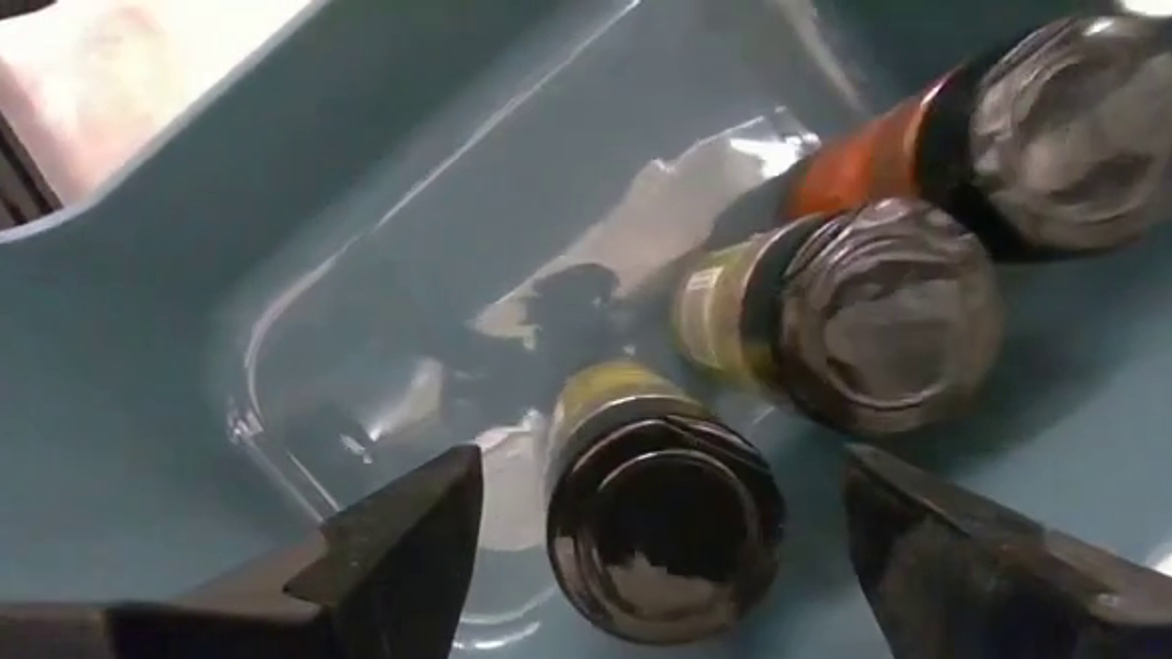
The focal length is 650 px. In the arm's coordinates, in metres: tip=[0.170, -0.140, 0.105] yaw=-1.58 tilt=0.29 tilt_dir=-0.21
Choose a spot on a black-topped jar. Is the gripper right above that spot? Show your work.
Black-topped jar: pixel (667, 506)
Spot straight below the gripper: (667, 477)
Gap right in the picture ≈ 0.000 m
Gap up in the picture ≈ -0.004 m
Picture right, in the arm's axes = (cos(yaw), sin(yaw)) = (cos(-1.58), sin(-1.58)) = (-0.009, -1.000)
Picture up, in the arm's axes = (-sin(yaw), cos(yaw)) = (1.000, -0.009)
Move = gap right * picture right + gap up * picture up = 0.000 * (-0.009, -1.000) + (-0.004) * (1.000, -0.009) = (-0.004, 0.000) m
New position = tip + move = (0.170, -0.140) + (-0.004, 0.000) = (0.166, -0.140) m
Distance to move = sqrt((-0.004)^2 + 0.000^2) = 0.004 m
Lined up (within 0.02 m)? 0.004 < 0.02, so yes
